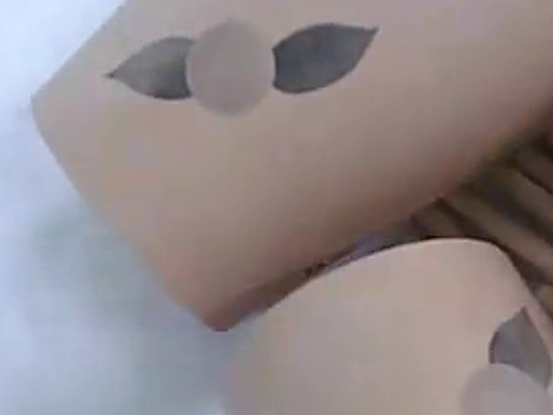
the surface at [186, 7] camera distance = 4.6 in.
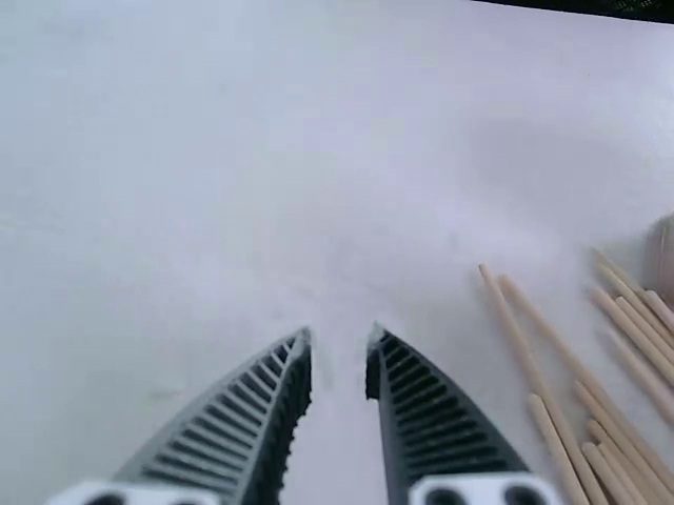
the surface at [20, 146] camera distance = 10.8 in.
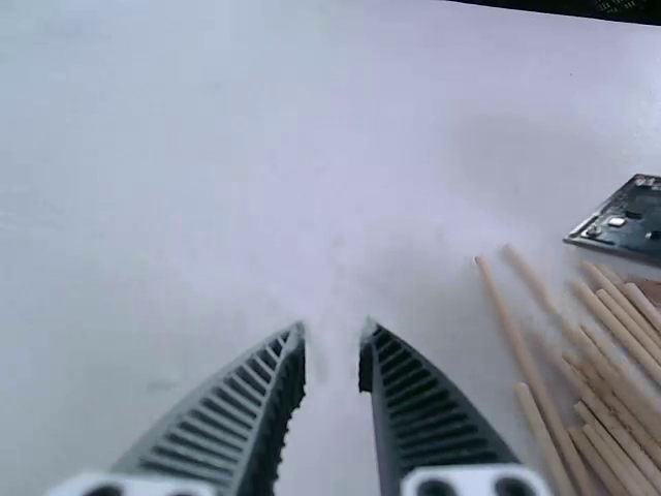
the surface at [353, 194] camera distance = 10.0 in.
